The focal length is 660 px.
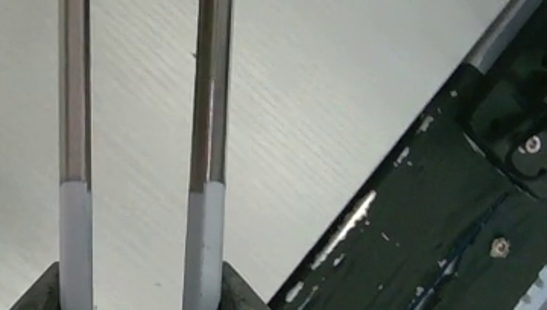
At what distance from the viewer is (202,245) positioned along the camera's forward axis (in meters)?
0.112

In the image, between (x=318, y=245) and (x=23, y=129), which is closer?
(x=23, y=129)

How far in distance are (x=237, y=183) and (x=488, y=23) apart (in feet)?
0.478

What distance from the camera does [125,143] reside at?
27.7 cm

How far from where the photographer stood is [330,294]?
330 mm

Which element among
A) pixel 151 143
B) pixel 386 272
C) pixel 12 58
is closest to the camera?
pixel 12 58

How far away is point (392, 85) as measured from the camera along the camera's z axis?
327 mm

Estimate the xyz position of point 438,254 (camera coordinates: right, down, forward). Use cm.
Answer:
(8.1, 5.1, 35.0)

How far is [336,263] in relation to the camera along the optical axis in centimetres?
32.9

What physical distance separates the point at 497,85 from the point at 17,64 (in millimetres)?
224

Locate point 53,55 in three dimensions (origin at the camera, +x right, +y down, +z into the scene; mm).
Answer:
(-89, -41, 259)

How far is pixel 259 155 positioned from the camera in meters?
0.304

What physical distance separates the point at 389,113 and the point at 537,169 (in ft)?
0.279

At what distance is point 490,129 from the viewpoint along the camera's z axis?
342 millimetres

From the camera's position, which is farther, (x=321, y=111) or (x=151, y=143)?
(x=321, y=111)

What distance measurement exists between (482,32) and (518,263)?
4.82 inches

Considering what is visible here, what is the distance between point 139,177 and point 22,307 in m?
0.177

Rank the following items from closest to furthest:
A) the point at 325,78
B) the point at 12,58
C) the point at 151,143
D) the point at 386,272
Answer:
the point at 12,58
the point at 151,143
the point at 325,78
the point at 386,272

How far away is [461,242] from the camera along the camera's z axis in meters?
0.354

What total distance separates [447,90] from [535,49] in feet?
0.149

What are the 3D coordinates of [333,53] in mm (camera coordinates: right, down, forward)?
(26, -45, 312)

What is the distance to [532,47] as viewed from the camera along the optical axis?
1.130 feet

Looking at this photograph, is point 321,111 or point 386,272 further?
point 386,272
